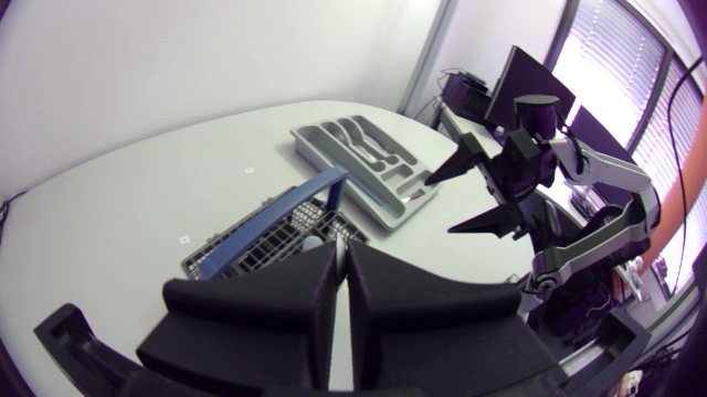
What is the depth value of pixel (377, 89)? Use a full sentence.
From the lens, pixel (377, 89) is about 1.229 meters away.
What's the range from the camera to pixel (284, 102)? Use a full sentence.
Looking through the camera, pixel (284, 102) is about 0.860 meters away.
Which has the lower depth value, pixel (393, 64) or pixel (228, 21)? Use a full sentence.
Pixel (393, 64) and pixel (228, 21) differ in depth, and the closer of them is pixel (228, 21).
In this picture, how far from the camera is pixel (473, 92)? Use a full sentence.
The distance between the lens and pixel (473, 92) is 1.232 meters.
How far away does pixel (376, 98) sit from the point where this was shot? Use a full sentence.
In this image, the depth of pixel (376, 98) is roughly 1.279 meters.
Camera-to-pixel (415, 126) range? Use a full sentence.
Along the camera's viewing axis, pixel (415, 126) is 1.012 meters out.
